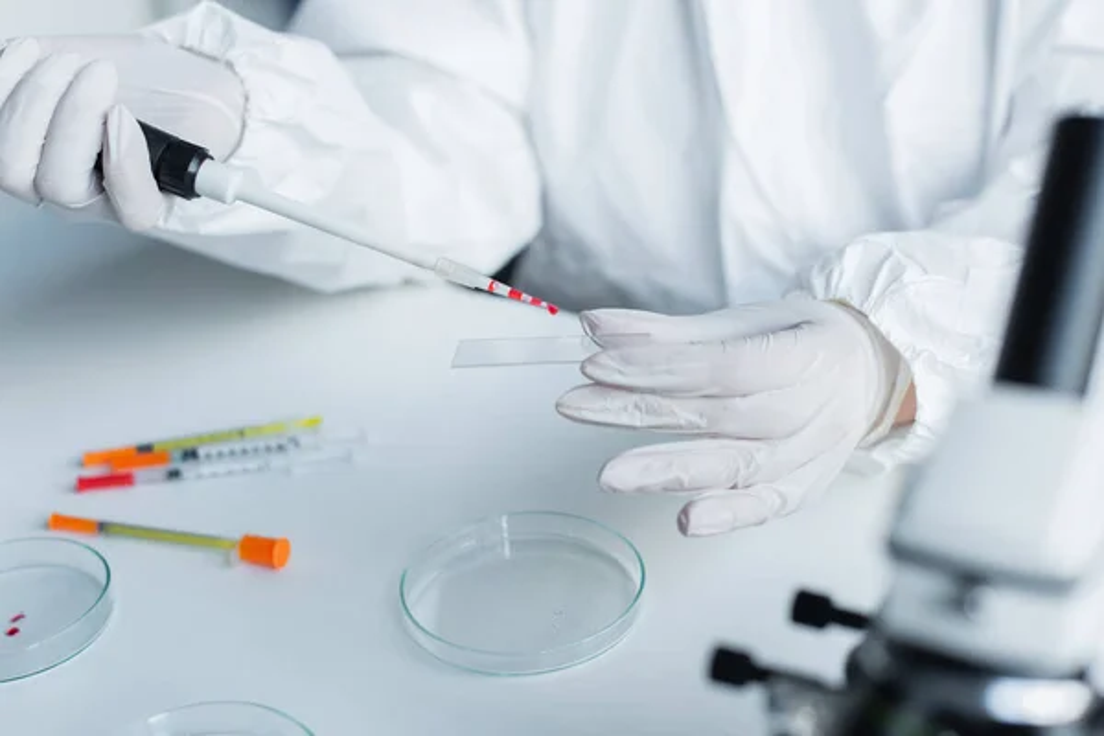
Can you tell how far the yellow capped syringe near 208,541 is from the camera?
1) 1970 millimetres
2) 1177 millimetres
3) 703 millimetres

3

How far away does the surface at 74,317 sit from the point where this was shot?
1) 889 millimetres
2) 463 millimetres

1

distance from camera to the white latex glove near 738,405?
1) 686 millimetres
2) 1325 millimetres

1

